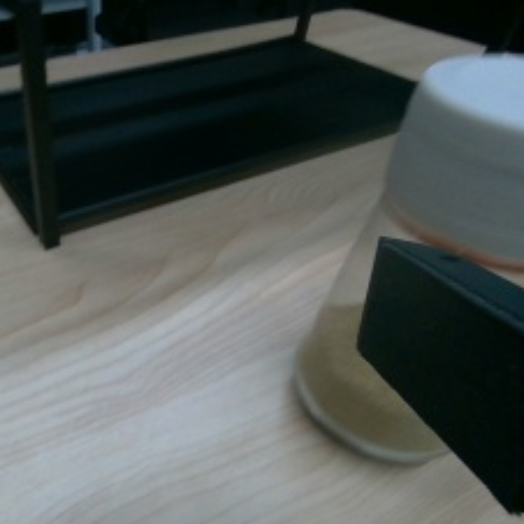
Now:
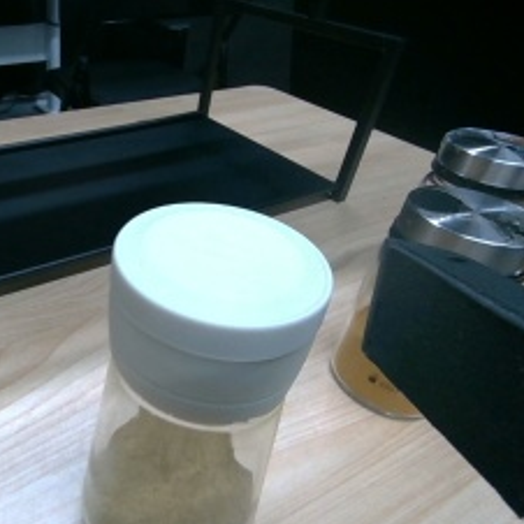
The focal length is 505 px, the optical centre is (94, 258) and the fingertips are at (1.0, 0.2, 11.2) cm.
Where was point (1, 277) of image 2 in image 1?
[147, 191]
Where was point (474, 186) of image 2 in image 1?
out of view
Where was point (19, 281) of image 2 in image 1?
[164, 195]
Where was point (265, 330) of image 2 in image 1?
out of view
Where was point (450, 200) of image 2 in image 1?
out of view
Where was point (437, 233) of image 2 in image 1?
out of view
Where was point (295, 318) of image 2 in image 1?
out of view
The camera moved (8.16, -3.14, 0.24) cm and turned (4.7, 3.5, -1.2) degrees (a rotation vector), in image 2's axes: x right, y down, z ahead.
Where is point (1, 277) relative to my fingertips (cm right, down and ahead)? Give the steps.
Same point in image 1: (147, 191)
Lens distortion: small
With the camera's turn undone = (147, 191) rotated by (-4.7, -3.5, 1.2) degrees = (117, 234)
Parallax in x = 117 − 1 = 116 px
Pixels from centre = 117 − 94 = 23 px
Depth = (focal length × move right − pixels from centre × move ahead) ÷ parallax = (505 × 8.16 − 23 × 0.24) ÷ 116 = (4120.8 − 5.52) ÷ 116 = 4115.28 ÷ 116 = 35.5 cm
Right of the camera = (x − centre x) × depth ÷ focal length = (1 − 94) × 35.5 ÷ 505 = -6.5 cm
Down from the camera = (y − centre y) × depth ÷ focal length = (277 − 258) × 35.5 ÷ 505 = 1.3 cm
Offset = (right, down, depth) − fingertips = (-6.5, 1.3, 35.5) − (1.0, 0.2, 11.2) = (-7.5, 1.1, 24.3) cm
If I closed now, would that point be between the fingertips? no
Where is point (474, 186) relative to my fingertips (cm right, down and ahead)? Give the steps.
Same point in image 1: out of view, so can't triangulate
Depth by eye ≈ 26.1 cm
Right of the camera ≈ 19.8 cm
Down from the camera ≈ -3.7 cm
Offset = (right, down, depth) − fingertips = (19.8, -3.7, 26.1) − (1.0, 0.2, 11.2) = (18.8, -3.9, 14.9) cm
If I closed now, would that point be between the fingertips? no
